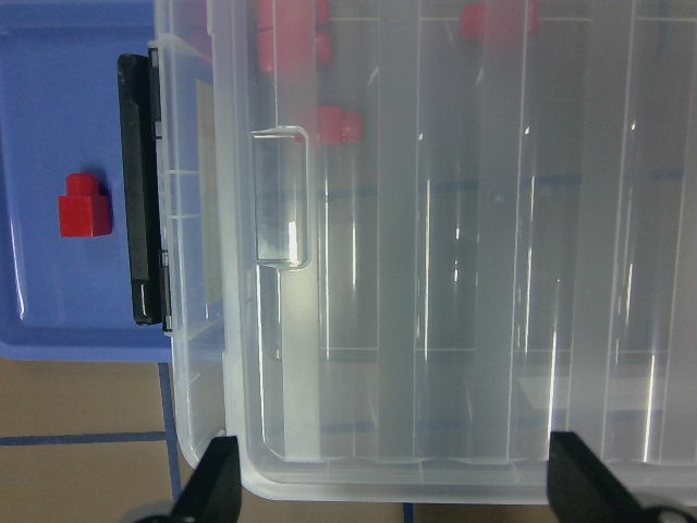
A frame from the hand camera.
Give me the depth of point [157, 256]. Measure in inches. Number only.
13.1

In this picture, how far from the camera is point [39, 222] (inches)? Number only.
19.1

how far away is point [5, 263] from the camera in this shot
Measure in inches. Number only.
19.2

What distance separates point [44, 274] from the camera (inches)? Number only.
19.4

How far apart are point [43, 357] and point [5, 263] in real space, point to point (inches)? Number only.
3.9

